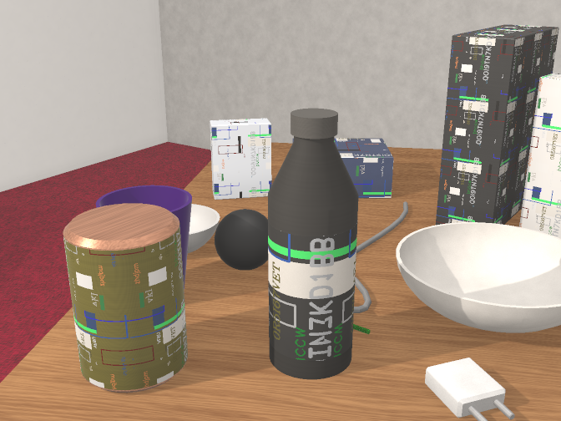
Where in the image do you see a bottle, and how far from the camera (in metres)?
(312,252), 0.409 metres

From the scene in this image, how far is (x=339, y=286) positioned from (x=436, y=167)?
1.750 feet

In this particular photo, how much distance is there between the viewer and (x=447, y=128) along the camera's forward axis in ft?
2.19

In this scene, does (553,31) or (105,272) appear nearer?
(105,272)

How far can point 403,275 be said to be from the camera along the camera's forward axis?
1.670 ft

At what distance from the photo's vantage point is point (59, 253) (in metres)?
2.75

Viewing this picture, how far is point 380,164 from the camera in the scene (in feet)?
2.54

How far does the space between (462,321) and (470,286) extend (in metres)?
0.09

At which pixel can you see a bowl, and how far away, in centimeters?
(499, 276), 57.4 centimeters

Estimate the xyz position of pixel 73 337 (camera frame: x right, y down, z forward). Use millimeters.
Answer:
(-158, 97, 494)

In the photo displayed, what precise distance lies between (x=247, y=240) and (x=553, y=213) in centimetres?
32.4

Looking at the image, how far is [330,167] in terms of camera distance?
403mm

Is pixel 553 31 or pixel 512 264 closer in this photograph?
pixel 512 264

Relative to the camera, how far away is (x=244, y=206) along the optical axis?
76.3cm

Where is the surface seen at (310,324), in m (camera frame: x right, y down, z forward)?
(0.020, 0.075, 0.427)

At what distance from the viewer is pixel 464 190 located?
2.213 ft

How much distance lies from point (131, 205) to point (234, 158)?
1.086 feet

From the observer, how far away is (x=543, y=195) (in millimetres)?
662

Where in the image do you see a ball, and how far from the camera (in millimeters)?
(243, 239), 570 millimeters
